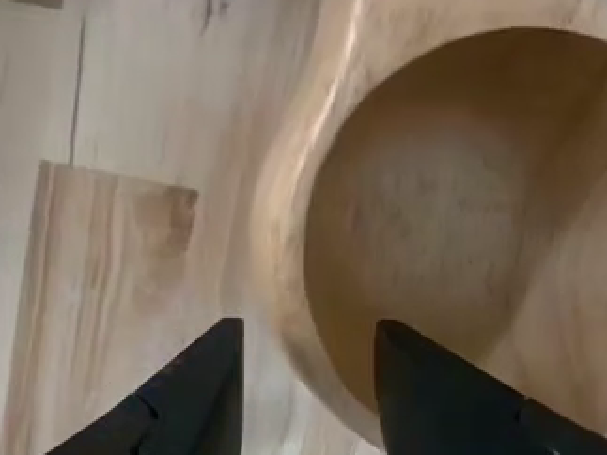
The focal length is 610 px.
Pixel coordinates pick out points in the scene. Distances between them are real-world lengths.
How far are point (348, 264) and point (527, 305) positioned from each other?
0.144 ft

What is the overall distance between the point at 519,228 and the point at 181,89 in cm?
9.3

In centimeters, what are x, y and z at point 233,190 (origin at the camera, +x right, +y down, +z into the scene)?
(-1.9, -1.0, 16.6)

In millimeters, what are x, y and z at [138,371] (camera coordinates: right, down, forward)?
(-47, 41, 169)

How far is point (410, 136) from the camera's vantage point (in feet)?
0.492

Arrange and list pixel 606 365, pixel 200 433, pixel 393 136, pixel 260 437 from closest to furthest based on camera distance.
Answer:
pixel 200 433 < pixel 606 365 < pixel 393 136 < pixel 260 437

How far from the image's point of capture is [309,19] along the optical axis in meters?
0.163

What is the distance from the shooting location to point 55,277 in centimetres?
16.3

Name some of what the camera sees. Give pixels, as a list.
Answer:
- rim wall (307, 324)

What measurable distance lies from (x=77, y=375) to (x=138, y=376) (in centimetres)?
1.7

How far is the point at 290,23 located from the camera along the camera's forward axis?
0.162 meters

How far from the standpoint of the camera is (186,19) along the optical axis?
0.159 metres

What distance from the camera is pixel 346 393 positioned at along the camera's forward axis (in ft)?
0.346

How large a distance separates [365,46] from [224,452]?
0.211 ft

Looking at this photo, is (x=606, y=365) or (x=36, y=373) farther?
(x=36, y=373)

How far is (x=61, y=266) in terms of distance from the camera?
162mm

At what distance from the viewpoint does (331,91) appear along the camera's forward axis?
0.318 ft

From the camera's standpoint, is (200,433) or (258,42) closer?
(200,433)
